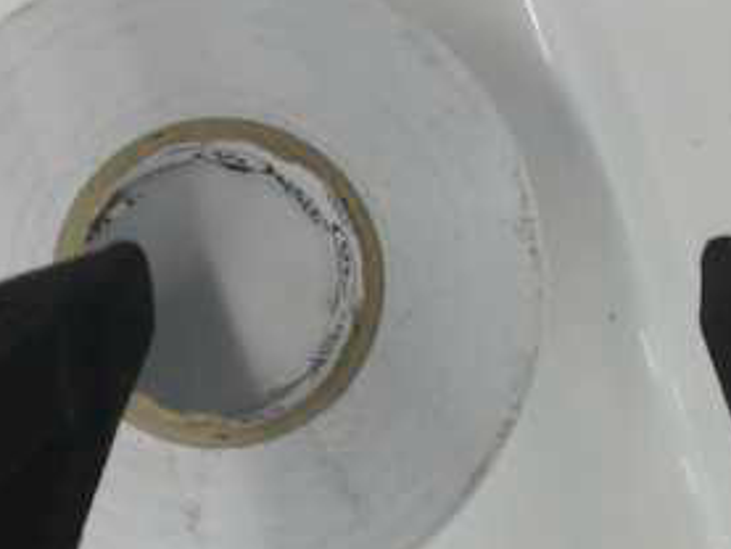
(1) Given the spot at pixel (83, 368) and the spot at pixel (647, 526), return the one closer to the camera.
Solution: spot at pixel (83, 368)
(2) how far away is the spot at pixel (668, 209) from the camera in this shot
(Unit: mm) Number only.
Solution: 221
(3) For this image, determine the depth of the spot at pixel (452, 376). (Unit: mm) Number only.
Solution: 198
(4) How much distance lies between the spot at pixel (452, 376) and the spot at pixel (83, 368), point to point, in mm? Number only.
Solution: 70
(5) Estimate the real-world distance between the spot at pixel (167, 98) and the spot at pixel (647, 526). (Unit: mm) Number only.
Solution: 82
